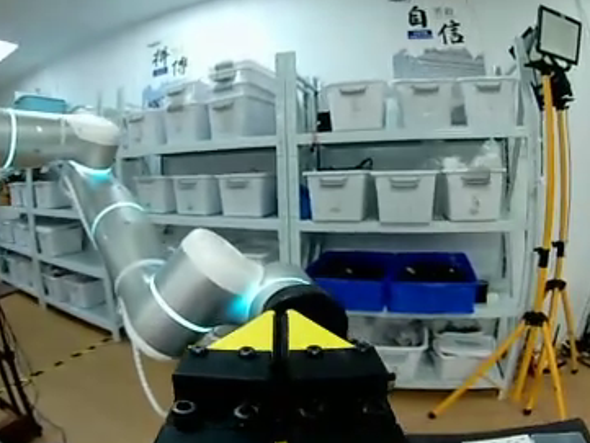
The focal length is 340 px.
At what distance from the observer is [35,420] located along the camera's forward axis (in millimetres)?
1089

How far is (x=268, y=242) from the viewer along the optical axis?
7.212 ft

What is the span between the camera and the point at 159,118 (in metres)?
1.931

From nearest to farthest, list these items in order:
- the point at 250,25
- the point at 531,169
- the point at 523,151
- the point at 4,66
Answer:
1. the point at 531,169
2. the point at 523,151
3. the point at 250,25
4. the point at 4,66

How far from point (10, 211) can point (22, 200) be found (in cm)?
45.6

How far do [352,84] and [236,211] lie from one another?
0.897m

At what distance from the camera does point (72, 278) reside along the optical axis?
251.1cm

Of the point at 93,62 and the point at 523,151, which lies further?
the point at 93,62

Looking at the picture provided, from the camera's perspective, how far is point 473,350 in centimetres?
149.3

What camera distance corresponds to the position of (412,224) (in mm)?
1472

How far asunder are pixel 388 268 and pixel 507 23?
1.742 meters

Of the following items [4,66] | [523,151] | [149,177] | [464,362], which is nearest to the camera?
[464,362]

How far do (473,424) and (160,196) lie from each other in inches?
84.87

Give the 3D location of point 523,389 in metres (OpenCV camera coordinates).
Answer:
(1.267, 0.968, 1.438)

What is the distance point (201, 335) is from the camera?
0.402m

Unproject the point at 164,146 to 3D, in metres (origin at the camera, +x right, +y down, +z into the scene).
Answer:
(-0.771, -0.435, 1.898)

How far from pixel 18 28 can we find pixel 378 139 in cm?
330.2

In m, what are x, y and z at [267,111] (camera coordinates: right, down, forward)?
(-0.155, -0.614, 1.867)

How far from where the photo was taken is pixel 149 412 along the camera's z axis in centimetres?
148.9

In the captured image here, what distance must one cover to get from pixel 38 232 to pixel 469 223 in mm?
3279

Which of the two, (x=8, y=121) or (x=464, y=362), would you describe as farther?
(x=464, y=362)

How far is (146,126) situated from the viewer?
6.348 ft

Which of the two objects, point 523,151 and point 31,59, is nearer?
point 523,151
